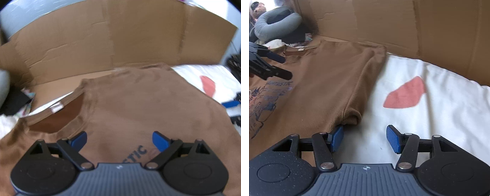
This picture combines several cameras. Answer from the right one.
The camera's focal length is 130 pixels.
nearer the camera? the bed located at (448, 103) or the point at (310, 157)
point at (310, 157)
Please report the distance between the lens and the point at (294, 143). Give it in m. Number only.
0.076
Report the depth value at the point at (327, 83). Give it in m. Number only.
0.246
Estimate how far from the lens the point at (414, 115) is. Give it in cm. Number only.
17.5
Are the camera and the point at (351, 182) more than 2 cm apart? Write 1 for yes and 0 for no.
1
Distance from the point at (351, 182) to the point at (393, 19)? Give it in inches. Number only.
12.2
